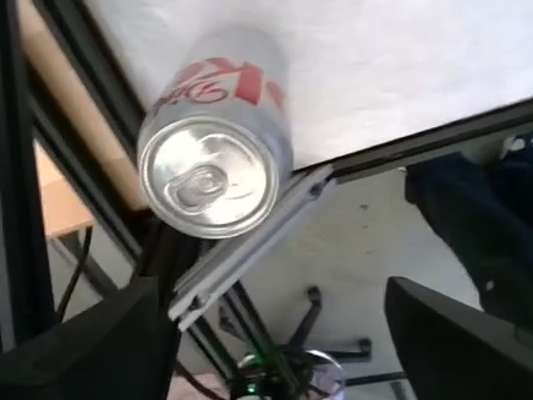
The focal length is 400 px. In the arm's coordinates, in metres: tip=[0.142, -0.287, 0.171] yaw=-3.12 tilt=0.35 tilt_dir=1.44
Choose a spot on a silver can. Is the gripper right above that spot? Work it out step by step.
Silver can: at (215, 151)
Going straight down, the gripper lands at: (265, 169)
Gap right in the image ≈ -0.020 m
Gap up in the image ≈ 0.006 m
Image right, in the arm's axes = (cos(yaw), sin(yaw)) = (cos(-3.12), sin(-3.12)) = (-1.000, -0.022)
Image up, in the arm's axes = (-sin(yaw), cos(yaw)) = (0.022, -1.000)
Move = gap right × image right + gap up × image up = -0.020 × (-1.000, -0.022) + 0.006 × (0.022, -1.000) = (0.020, -0.006) m
Goal = tip + move = (0.142, -0.287) + (0.020, -0.006) = (0.162, -0.293) m
Length of the move = √(0.020² + (-0.006)²) = 0.021 m
Lined up (within 0.02 m)? 0.021 ≥ 0.02, so no
